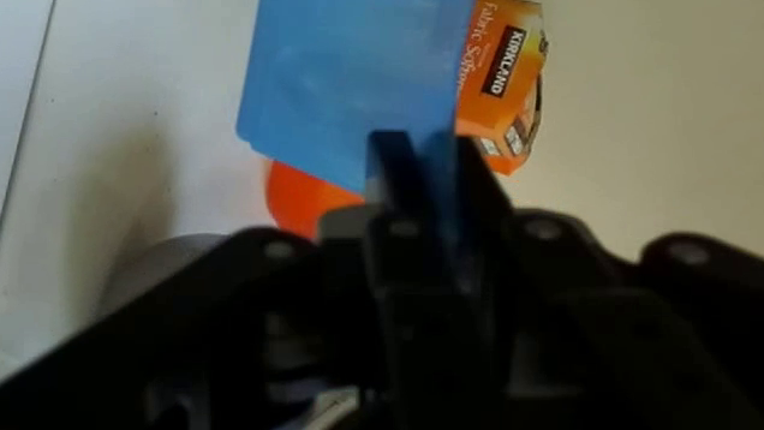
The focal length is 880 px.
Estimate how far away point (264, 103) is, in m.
0.189
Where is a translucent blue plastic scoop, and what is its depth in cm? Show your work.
Position in the image: (364, 35)
Opposite edges: (253, 29), (460, 65)
Size in the image = sqrt((460 - 253)**2 + (65 - 29)**2) = 210 px
Real size ~ 4.4 cm
Depth = focal length * real size / size in the image = 880 * 4.4 / 210 = 18.4 cm
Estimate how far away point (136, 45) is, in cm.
46.9
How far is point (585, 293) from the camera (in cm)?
10.5
